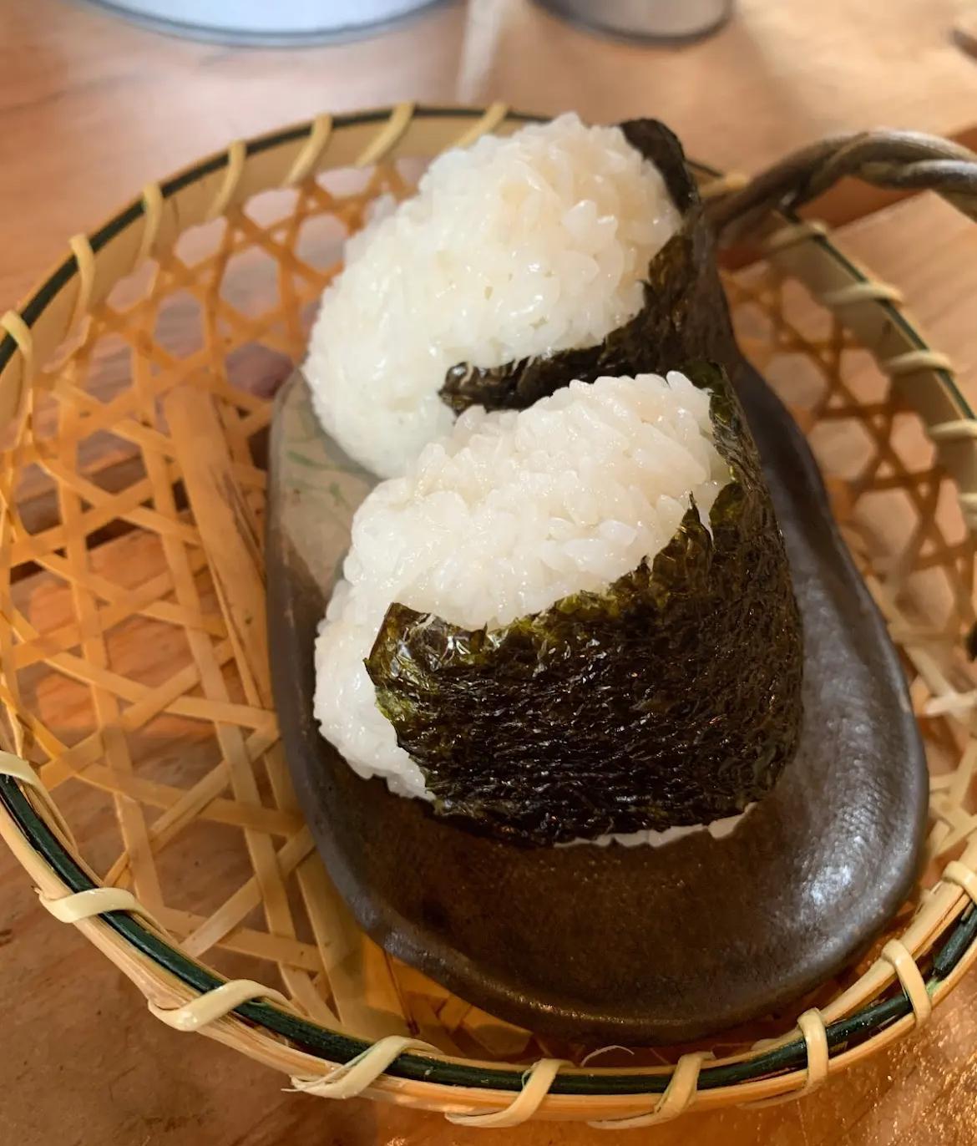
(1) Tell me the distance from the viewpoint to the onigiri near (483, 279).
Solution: about 28.2cm
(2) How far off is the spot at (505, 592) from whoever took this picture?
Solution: about 24.2cm
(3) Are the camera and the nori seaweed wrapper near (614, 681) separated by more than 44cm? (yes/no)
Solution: no
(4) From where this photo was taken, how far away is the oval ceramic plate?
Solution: about 26.9cm
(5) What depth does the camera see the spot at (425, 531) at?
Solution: about 25.0cm
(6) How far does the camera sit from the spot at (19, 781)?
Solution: about 22.6cm
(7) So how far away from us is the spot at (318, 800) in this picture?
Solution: about 27.0cm
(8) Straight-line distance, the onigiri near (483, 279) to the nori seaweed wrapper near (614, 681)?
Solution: about 9.2cm
